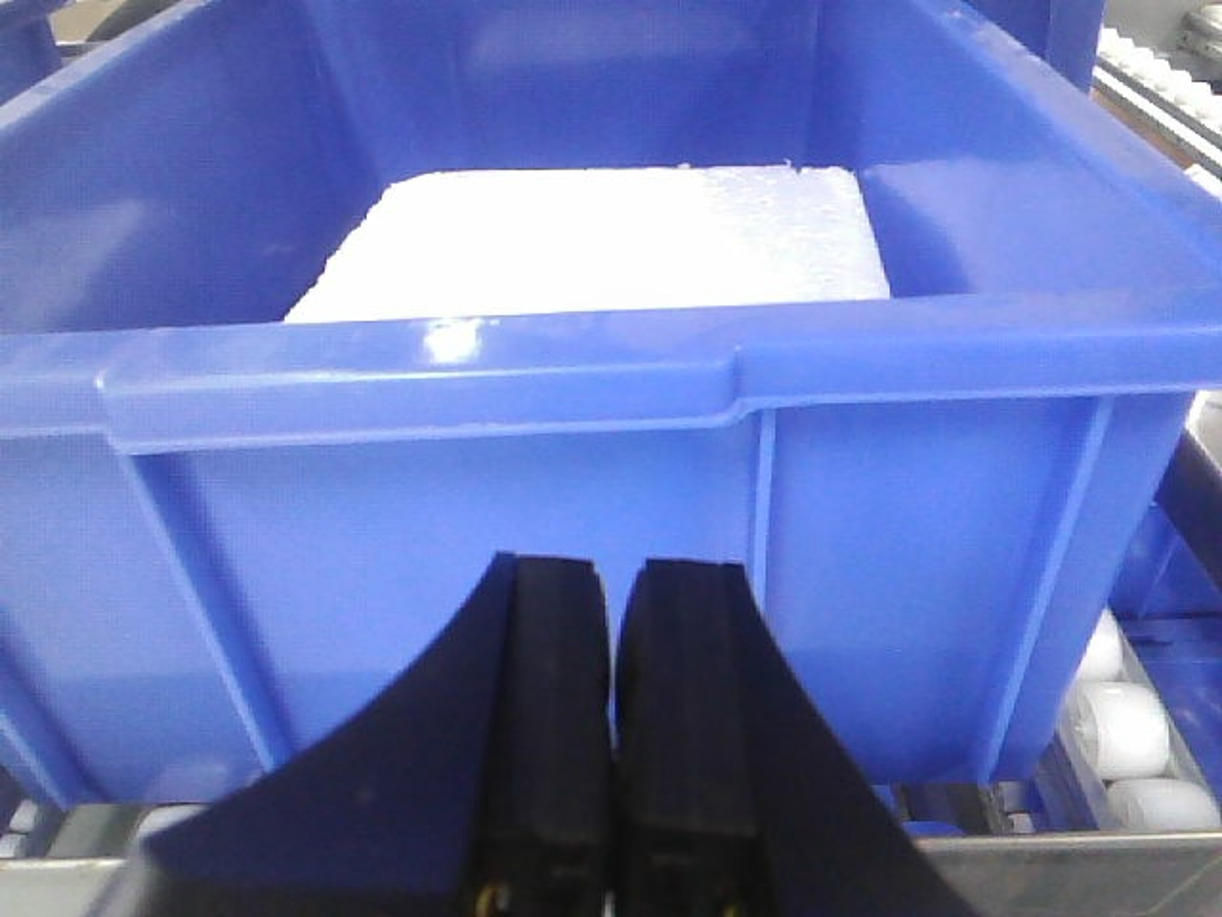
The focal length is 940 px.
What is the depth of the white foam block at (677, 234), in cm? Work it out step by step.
Real size ≈ 24.5 cm
Endpoints: (337, 249), (870, 227)
Size in the image = sqrt((870 - 337)^2 + (249 - 227)^2) = 533 px
Distance = focal length * real size / size in the image = 940 * 24.5 / 533 = 43.2 cm
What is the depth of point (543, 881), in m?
0.074
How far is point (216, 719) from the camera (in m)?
0.264
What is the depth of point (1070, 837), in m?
0.244
